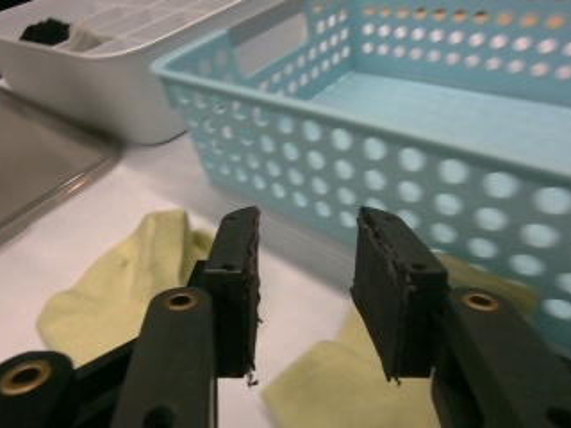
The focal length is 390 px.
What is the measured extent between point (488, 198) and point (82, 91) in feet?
1.006

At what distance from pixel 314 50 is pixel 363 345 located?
243 millimetres

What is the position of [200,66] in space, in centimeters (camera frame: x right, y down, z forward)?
(-5.3, -9.1, 23.9)

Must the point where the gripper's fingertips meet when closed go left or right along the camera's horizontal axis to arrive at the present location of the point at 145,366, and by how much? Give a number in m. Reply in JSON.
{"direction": "left", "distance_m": 0.026}

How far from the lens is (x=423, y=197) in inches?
5.84

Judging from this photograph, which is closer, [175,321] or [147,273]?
[175,321]

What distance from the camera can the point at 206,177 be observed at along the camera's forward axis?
0.272 metres

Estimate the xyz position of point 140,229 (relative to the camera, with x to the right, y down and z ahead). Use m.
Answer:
(-0.081, 0.008, 0.215)

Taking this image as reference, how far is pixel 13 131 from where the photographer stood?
0.376 m

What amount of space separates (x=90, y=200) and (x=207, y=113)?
12.4 centimetres

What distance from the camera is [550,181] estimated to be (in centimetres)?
11.2

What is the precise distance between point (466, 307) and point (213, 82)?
0.517 feet

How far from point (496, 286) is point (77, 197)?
26.8cm

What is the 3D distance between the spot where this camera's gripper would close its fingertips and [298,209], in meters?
0.099

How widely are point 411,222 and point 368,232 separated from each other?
0.075 meters

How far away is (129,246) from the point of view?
0.224 metres

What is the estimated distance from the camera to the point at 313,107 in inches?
6.10

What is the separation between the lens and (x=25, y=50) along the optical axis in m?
0.324

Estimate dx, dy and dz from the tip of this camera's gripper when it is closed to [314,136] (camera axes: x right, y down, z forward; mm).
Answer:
(7, -40, 54)

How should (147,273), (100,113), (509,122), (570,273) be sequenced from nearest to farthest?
(570,273)
(147,273)
(509,122)
(100,113)

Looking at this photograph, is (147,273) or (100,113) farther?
(100,113)

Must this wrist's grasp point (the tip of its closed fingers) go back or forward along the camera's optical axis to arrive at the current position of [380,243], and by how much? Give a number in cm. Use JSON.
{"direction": "back", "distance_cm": 2.4}

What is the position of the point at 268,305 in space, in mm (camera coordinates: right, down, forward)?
(-8, 44, 187)

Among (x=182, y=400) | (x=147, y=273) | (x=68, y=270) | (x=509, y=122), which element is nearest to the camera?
(x=182, y=400)

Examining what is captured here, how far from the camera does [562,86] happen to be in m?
0.266

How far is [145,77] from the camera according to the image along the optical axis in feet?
0.899
